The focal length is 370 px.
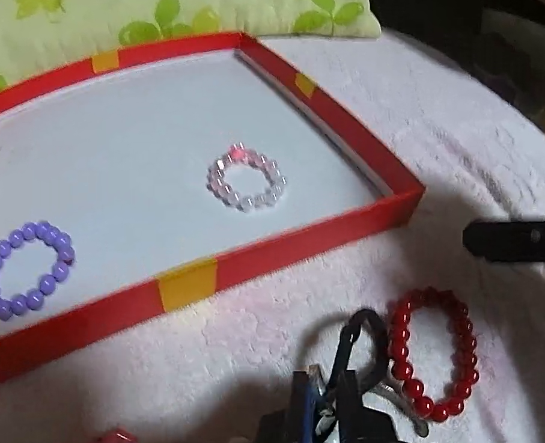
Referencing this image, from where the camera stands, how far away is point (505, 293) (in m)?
0.19

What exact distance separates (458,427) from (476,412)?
0.044 feet

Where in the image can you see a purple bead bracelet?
(28, 270)

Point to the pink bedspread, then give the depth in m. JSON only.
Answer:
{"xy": [468, 145], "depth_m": 0.315}

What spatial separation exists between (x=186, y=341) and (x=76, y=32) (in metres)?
0.35

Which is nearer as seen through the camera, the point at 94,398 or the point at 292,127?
the point at 94,398

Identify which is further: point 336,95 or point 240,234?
point 336,95

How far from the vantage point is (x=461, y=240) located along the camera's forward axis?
214mm

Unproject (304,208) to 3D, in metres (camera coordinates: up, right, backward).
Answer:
(0.008, 0.018, -0.210)

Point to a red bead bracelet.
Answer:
(434, 353)

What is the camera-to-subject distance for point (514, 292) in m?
0.19

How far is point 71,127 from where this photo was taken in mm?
250

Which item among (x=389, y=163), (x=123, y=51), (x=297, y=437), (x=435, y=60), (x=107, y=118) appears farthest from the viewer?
(x=435, y=60)

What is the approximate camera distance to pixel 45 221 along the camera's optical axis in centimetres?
18.4

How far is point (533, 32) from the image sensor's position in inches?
23.33

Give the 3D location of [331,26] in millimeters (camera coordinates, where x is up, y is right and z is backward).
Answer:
(273, 72, -456)

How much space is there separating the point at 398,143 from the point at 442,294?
15.9cm

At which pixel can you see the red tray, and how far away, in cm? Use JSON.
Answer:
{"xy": [288, 247], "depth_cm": 16.8}

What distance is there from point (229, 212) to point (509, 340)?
17.2 cm

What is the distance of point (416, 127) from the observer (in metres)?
0.32

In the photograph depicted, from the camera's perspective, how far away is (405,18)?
2.988ft

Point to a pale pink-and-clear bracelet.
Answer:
(246, 178)
